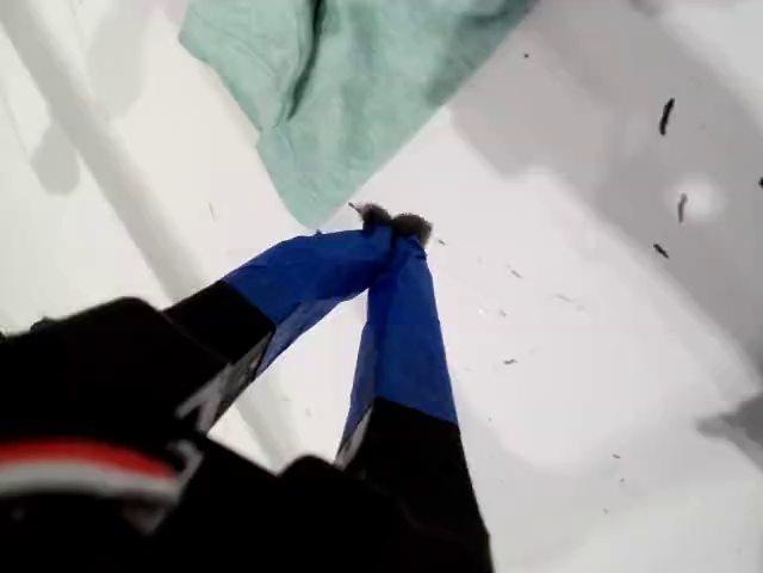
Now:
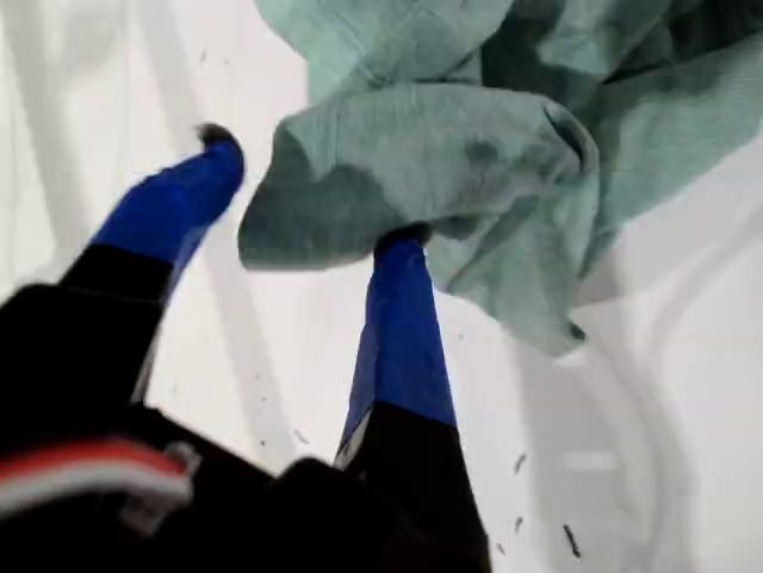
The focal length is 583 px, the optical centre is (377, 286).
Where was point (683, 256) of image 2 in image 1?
out of view
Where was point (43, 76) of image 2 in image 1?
out of view
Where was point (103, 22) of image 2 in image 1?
out of view
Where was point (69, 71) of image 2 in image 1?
out of view
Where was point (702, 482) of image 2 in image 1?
out of view
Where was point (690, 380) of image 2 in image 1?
out of view
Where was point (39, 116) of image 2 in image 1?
out of view
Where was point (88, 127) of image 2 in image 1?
out of view
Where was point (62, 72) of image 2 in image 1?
out of view
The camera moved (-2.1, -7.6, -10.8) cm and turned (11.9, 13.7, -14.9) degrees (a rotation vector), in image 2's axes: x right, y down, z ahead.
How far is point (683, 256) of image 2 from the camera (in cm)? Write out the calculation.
In image 1: out of view, so can't triangulate
Depth ≈ 20.9 cm
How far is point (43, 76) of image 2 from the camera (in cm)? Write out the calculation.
In image 1: out of view, so can't triangulate
Depth ≈ 40.7 cm
